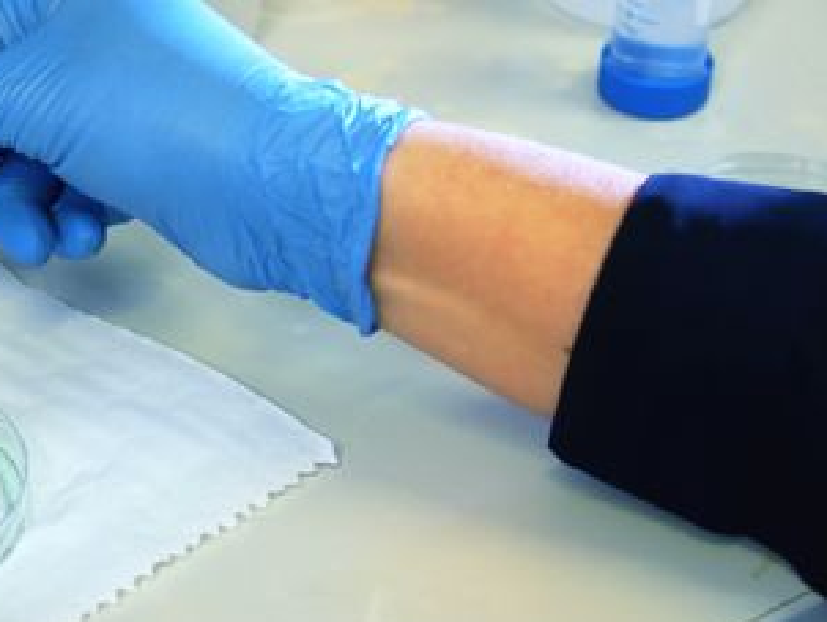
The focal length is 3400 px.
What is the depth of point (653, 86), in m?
1.024
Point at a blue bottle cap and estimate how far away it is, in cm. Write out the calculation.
Pixel: (653, 89)
Edge pixels: (601, 83), (707, 94)
Size in the image = √((707 − 601)² + (94 − 83)²) = 107 px
Actual size ≈ 3.2 cm
Depth = focal length × actual size ÷ size in the image = 3400 × 3.2 ÷ 107 = 101.7 cm
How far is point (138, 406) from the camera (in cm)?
92.7
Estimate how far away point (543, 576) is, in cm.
87.5
